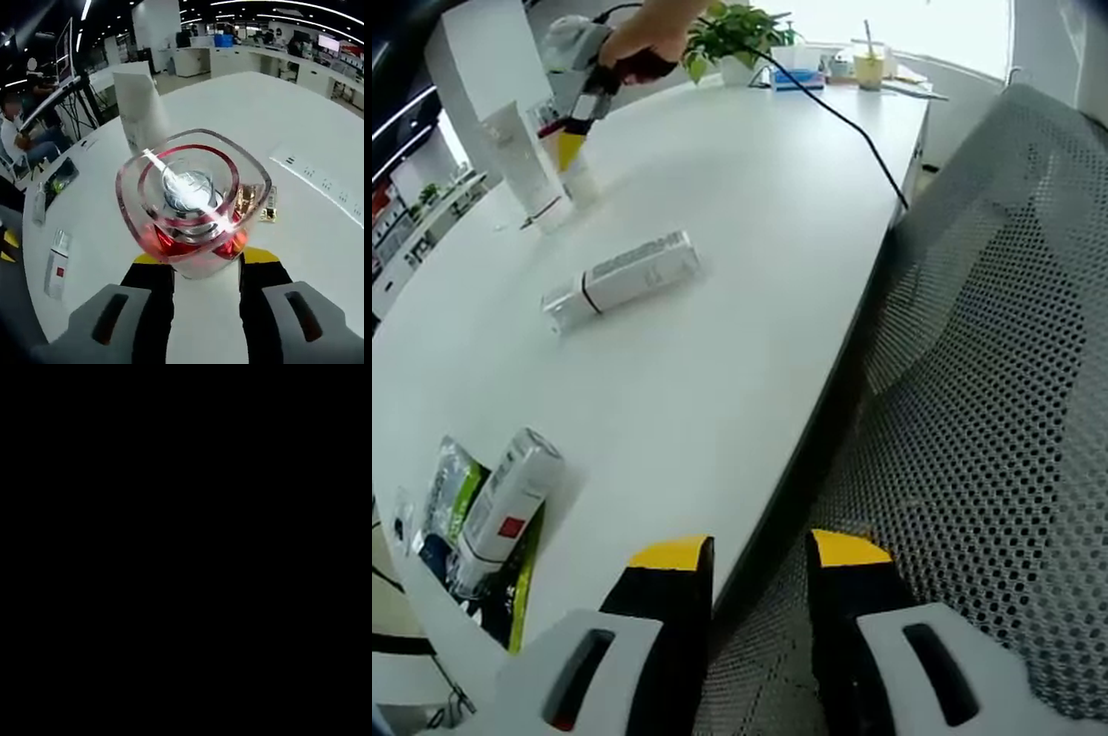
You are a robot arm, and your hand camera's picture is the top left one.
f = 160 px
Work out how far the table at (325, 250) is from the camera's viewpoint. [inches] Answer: 5 in
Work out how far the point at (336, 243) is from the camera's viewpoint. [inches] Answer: 5 in
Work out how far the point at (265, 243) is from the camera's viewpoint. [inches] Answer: 7 in
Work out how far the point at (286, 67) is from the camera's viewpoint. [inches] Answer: 89 in
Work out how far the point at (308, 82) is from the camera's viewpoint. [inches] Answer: 46 in
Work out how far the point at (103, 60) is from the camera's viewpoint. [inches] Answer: 126 in
